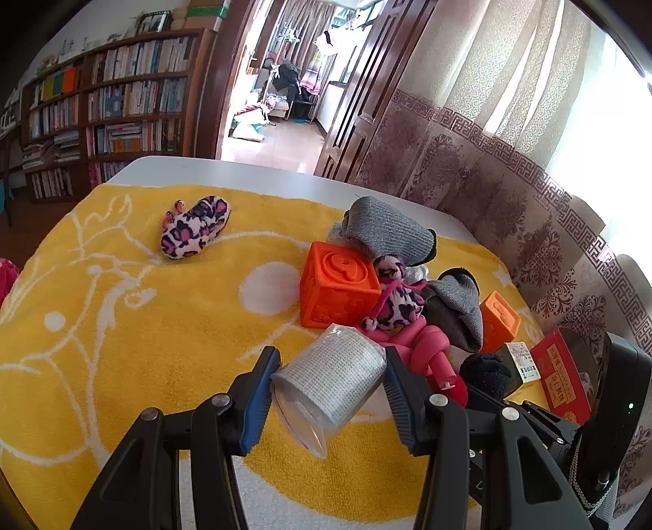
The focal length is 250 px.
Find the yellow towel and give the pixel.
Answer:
(122,347)

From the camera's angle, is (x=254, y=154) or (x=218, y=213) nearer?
(x=218, y=213)

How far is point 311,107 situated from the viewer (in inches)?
138.26

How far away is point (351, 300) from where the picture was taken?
0.641 ft

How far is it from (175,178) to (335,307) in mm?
344

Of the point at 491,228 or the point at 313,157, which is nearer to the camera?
the point at 491,228

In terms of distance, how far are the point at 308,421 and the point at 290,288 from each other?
0.508 feet

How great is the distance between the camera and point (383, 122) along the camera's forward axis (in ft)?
2.297

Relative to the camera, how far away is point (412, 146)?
2.261 ft

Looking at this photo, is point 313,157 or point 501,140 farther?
point 313,157

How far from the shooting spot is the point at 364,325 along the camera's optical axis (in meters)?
0.195

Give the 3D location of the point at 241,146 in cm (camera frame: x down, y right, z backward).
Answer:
(-153.5, -97.0, -231.1)

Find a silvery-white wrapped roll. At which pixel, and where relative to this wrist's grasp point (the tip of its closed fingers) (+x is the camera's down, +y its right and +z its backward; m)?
(330, 379), offset (0.001, 0.000, 0.037)

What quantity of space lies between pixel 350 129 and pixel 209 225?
122.6 centimetres

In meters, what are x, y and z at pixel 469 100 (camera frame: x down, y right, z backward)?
(-0.434, 0.323, -0.393)

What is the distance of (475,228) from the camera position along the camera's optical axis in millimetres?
532

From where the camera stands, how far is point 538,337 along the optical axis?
0.321m

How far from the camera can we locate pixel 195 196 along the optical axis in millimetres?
290

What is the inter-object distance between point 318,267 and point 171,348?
127mm
